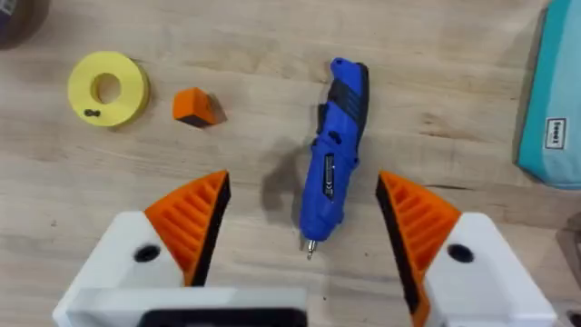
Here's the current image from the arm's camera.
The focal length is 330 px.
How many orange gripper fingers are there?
Two fingers.

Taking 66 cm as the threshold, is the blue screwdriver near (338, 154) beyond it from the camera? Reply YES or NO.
NO

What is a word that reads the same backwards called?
It is called a palindrome.

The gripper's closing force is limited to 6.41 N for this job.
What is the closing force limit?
The closing force limit is 6.41 N.

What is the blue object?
It is a power screwdriver.

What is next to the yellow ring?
A small orange block is next to the yellow ring.

